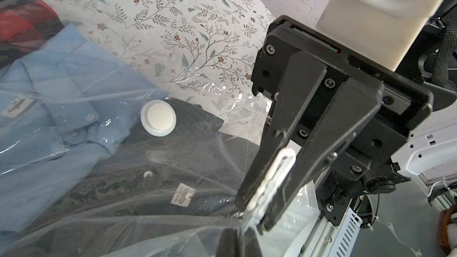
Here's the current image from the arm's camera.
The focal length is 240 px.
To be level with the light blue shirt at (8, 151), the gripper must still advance 17.5 cm.
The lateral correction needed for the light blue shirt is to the left.
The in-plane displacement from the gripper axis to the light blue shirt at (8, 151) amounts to 28.5 cm left and 9.4 cm down.
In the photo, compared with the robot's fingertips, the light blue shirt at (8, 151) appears higher.
